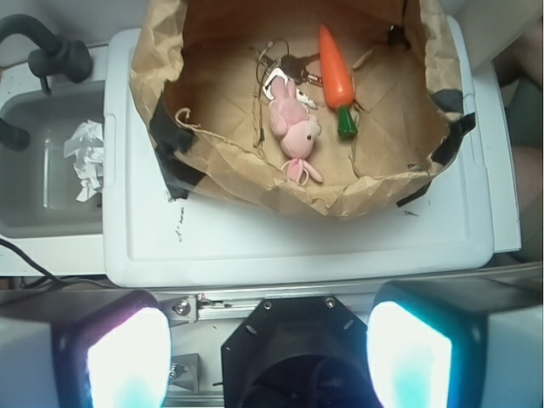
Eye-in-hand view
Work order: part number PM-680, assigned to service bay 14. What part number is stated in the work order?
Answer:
PM-680
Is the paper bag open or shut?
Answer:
The paper bag is open.
The spot at column 330, row 147 from the sink located at column 42, row 212, distance? Measure in centimeters. A rough figure will do.
Answer:
Roughly 36 centimeters
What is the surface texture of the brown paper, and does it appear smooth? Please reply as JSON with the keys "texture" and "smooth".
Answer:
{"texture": "creased", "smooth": false}
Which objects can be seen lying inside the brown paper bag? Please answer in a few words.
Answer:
A pink plush toy, a toy carrot and keys
Find the real distance, not the image one, between the crumpled paper located at column 87, row 156 and the spot at column 192, row 320. Measure in centimeters. A rough figure will do.
Answer:
Roughly 22 centimeters
Could you figure out which of the spot at column 270, row 134 and the sink located at column 42, row 212 is farther away?
Answer:
The sink located at column 42, row 212
